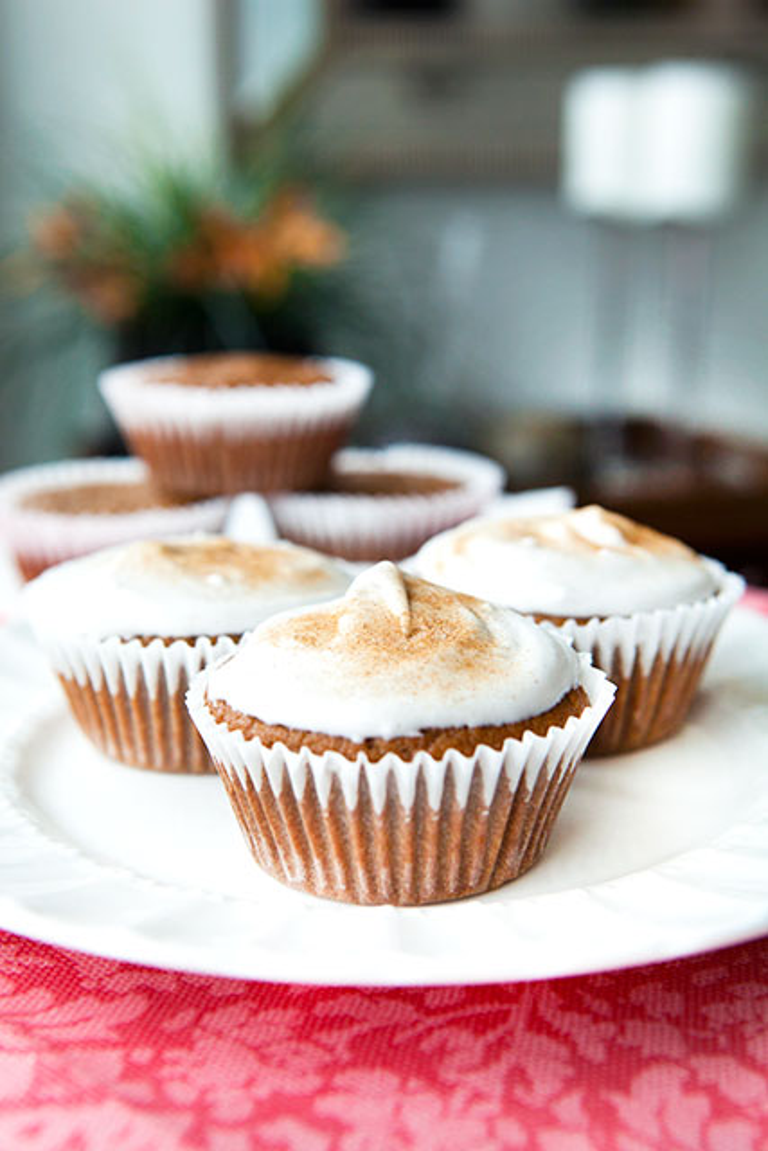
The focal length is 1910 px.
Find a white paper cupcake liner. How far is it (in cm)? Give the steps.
Location: (396, 767)
Endpoints: (220, 763), (587, 741)
Span in the image = √((587 − 220)² + (763 − 741)²) = 368 px
Actual span ≈ 6.0 cm
Distance = focal length × actual span / span in the image = 1910 × 6.0 / 368 = 31.1 cm
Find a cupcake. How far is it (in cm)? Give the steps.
Location: (398, 740)
Endpoints: (211, 750), (596, 725)
Span in the image = √((596 − 211)² + (750 − 725)²) = 386 px
Actual span ≈ 6.3 cm
Distance = focal length × actual span / span in the image = 1910 × 6.3 / 386 = 31.2 cm
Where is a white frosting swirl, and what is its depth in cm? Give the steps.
Location: (394, 662)
Endpoints: (207, 673), (574, 659)
Span in the image = √((574 − 207)² + (673 − 659)²) = 367 px
Actual span ≈ 6.1 cm
Distance = focal length × actual span / span in the image = 1910 × 6.1 / 367 = 31.7 cm
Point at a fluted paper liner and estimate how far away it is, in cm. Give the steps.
Location: (400, 808)
Endpoints: (238, 815), (562, 801)
Span in the image = √((562 − 238)² + (815 − 801)²) = 324 px
Actual span ≈ 5.3 cm
Distance = focal length × actual span / span in the image = 1910 × 5.3 / 324 = 31.2 cm
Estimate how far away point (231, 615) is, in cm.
36.8
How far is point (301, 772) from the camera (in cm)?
31.1
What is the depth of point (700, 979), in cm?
29.6
